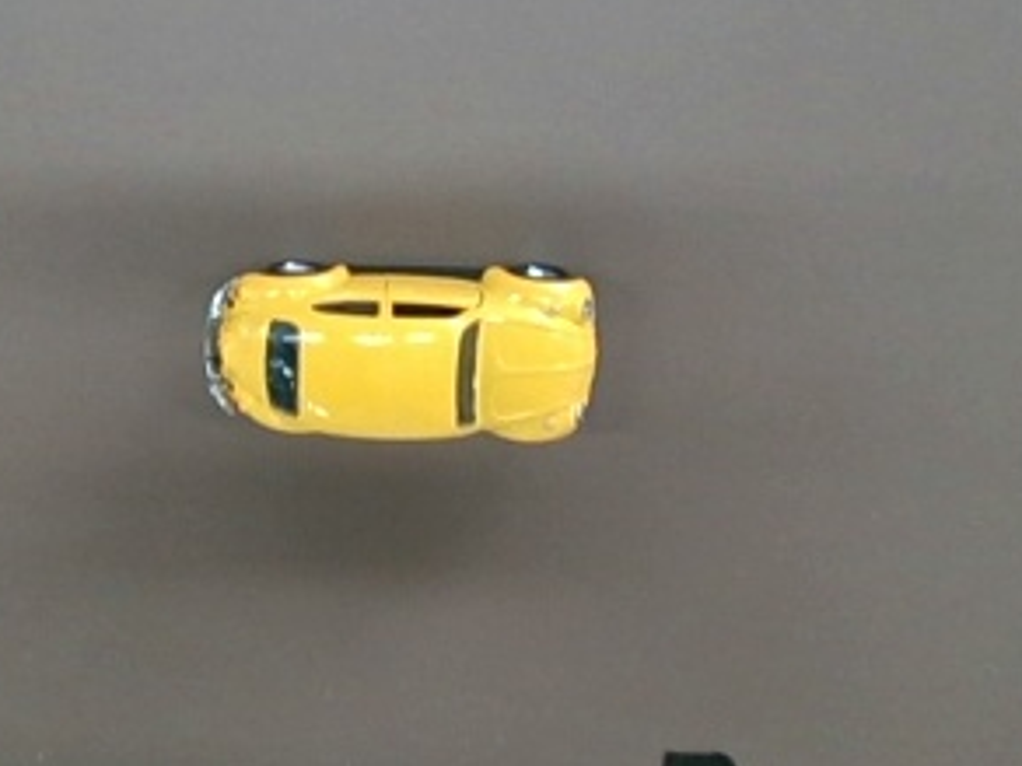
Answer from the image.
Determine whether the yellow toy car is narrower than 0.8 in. No.
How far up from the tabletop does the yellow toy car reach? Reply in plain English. It's 1.3 in tall.
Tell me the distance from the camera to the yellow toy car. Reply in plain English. 14.4 in.
